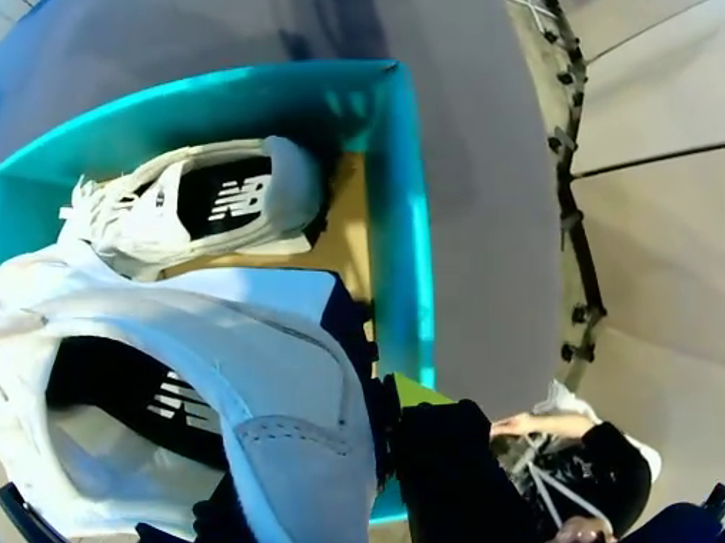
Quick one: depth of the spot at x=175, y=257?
Maybe 7.0 inches.
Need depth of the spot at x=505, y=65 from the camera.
It's 11.6 inches away.
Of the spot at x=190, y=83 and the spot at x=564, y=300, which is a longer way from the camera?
The spot at x=564, y=300 is more distant.
